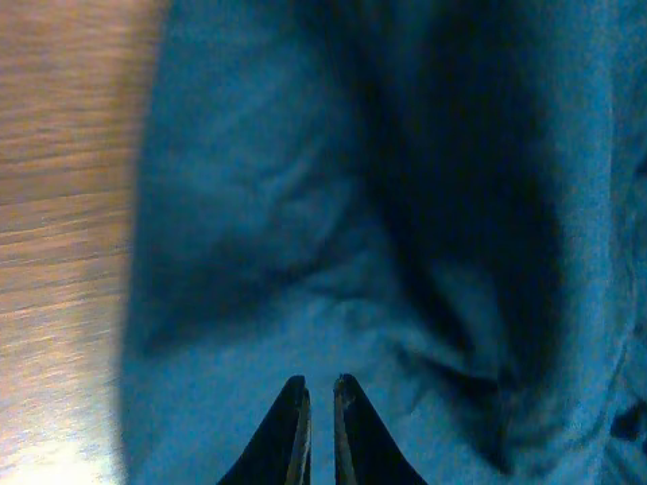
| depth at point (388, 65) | 13.5 centimetres |
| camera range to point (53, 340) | 13.7 centimetres |
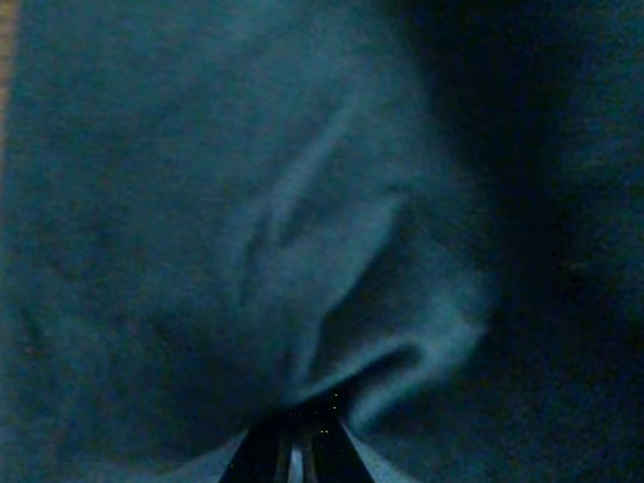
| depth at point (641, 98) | 9.5 centimetres |
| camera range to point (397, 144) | 9.0 centimetres |
